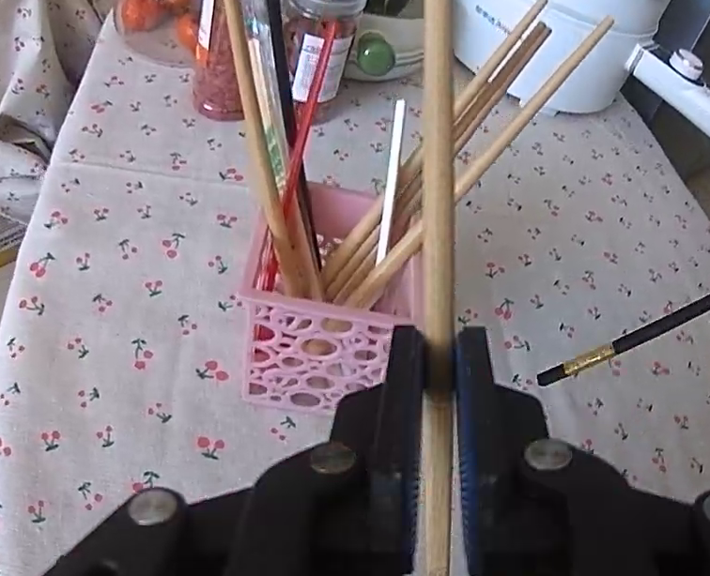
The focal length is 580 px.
Give the depth of the surface at (596, 423) relative to the camera. Measure in centimeters.
Answer:
34.0 cm
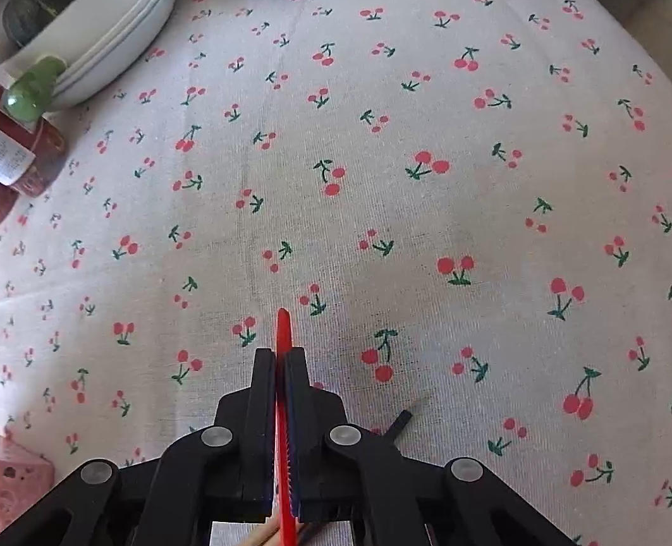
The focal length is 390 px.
Give the depth of the surface at (74, 390) relative to the camera. Measure in centimeters.
Answer:
16.2 cm
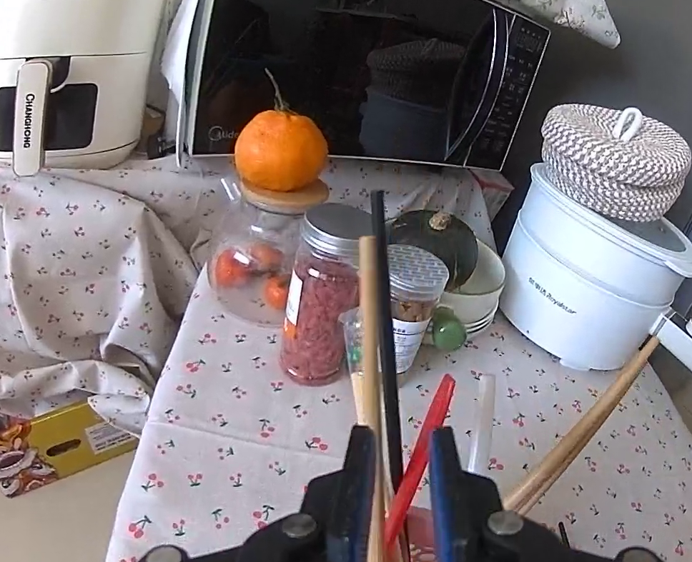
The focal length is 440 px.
Give the depth of the surface at (64, 458) relative to the camera. Measure in centimeters.
Answer:
50.7 cm
